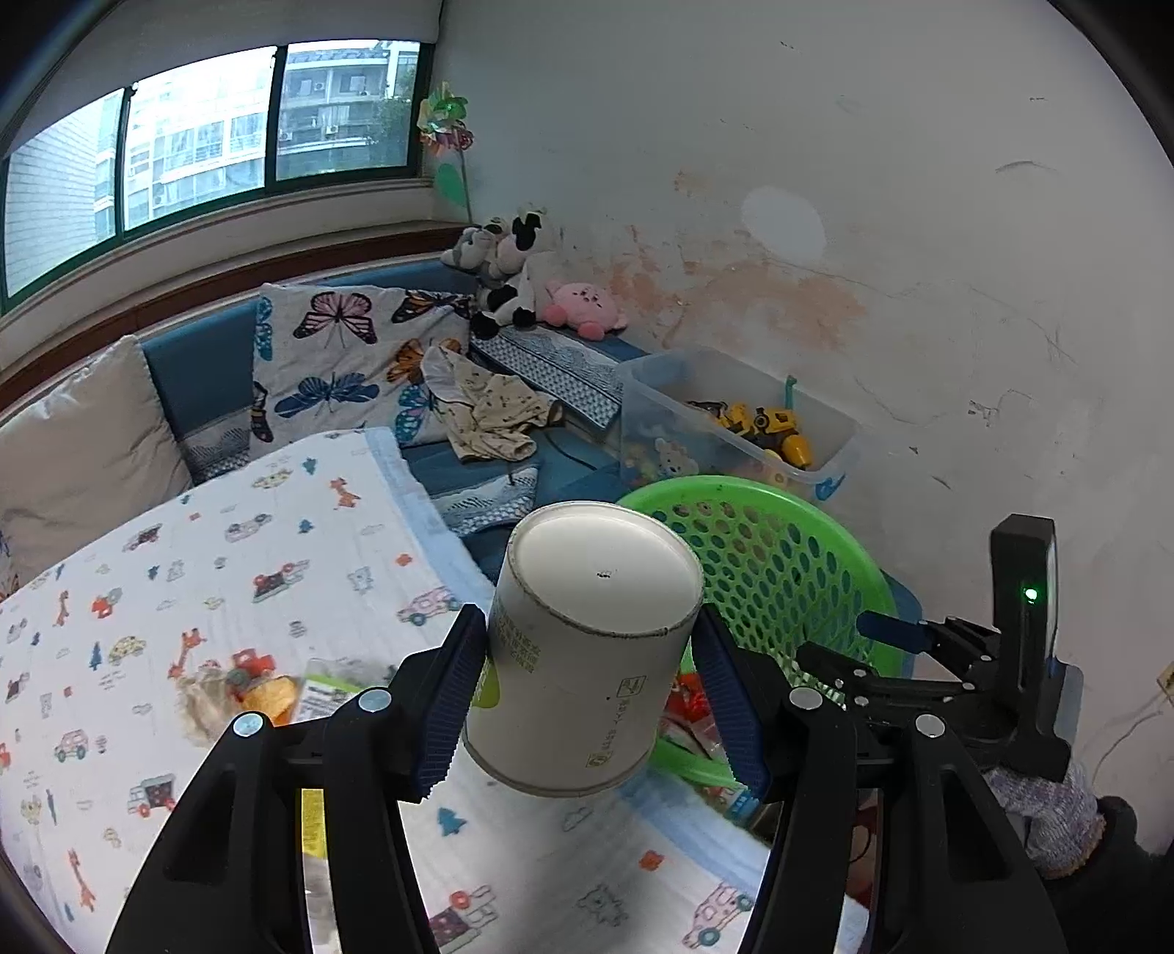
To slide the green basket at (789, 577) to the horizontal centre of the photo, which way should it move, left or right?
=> Left.
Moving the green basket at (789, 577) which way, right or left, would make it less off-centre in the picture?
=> Left.
